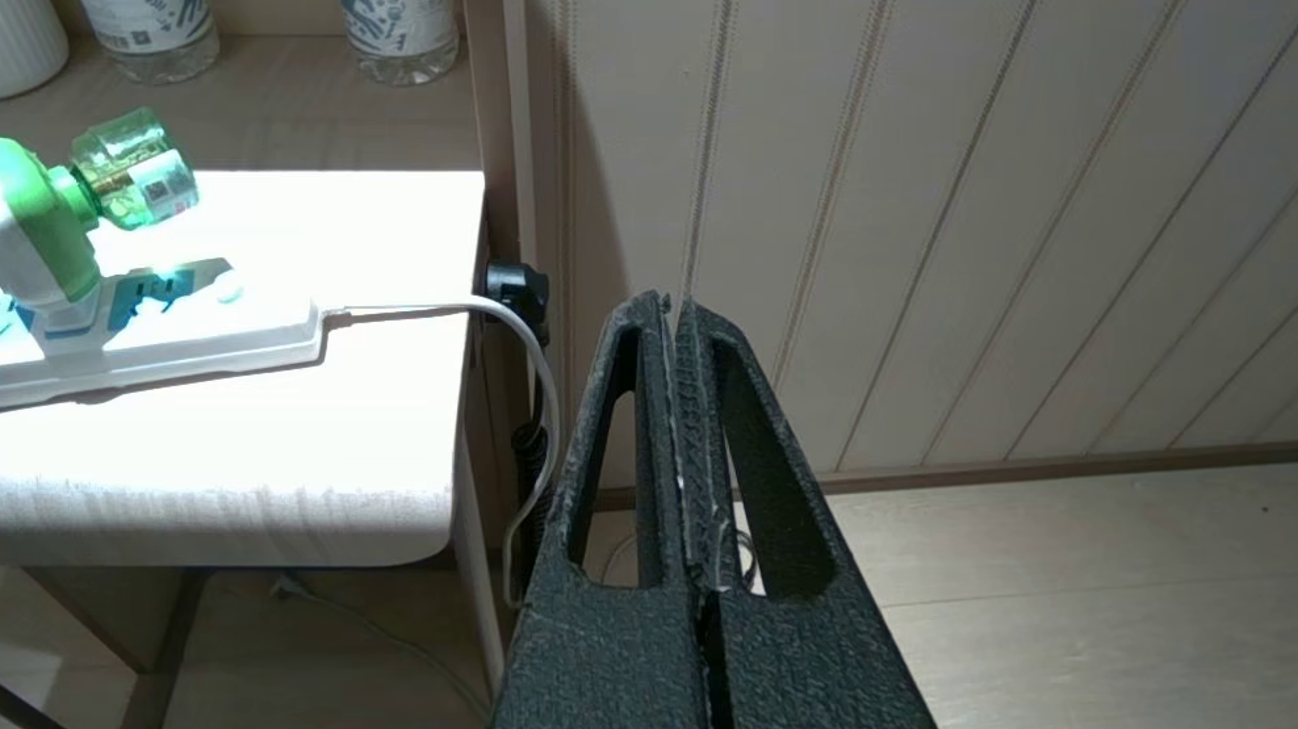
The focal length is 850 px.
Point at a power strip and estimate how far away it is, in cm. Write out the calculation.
Pixel: (189, 322)
Endpoints: (106, 277), (122, 386)
Span in pixels = √((122 - 106)² + (386 - 277)²) = 110 px
Real span ≈ 5.2 cm
Distance from the camera = focal length · real span / span in pixels = 850 · 5.2 / 110 = 40.2 cm
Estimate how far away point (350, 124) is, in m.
0.54
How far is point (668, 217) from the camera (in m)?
0.84
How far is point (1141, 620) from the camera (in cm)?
113.6
